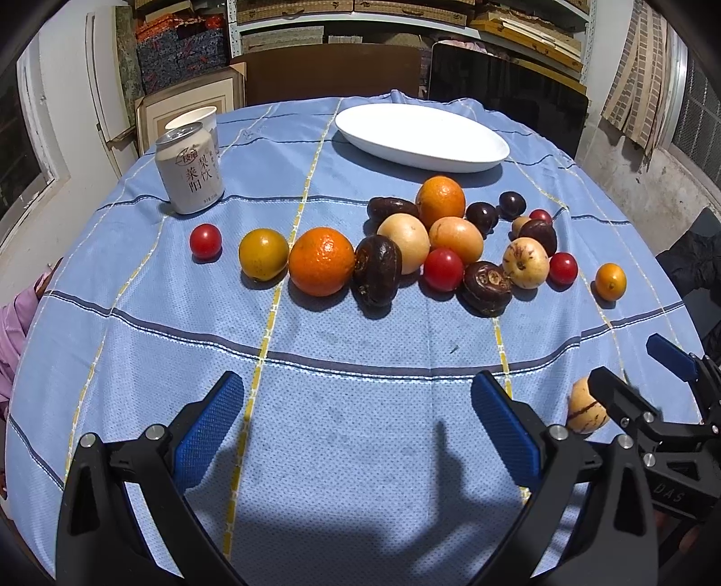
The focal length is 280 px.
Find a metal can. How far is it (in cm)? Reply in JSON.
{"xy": [186, 159], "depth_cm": 20.3}
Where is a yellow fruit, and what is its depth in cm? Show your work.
Position in the image: (264, 249)
Edges: (263, 228), (263, 281)
Apparent span = 281 - 228 = 53 px
Physical span ~ 3.7 cm
Depth = focal length * physical span / apparent span = 280 * 3.7 / 53 = 19.5 cm
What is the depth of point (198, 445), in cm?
6.8
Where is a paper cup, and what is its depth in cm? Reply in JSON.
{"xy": [203, 115], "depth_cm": 26.2}
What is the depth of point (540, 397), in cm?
14.2
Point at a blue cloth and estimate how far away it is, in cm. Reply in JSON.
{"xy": [374, 474], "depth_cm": 12.2}
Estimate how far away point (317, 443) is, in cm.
13.2
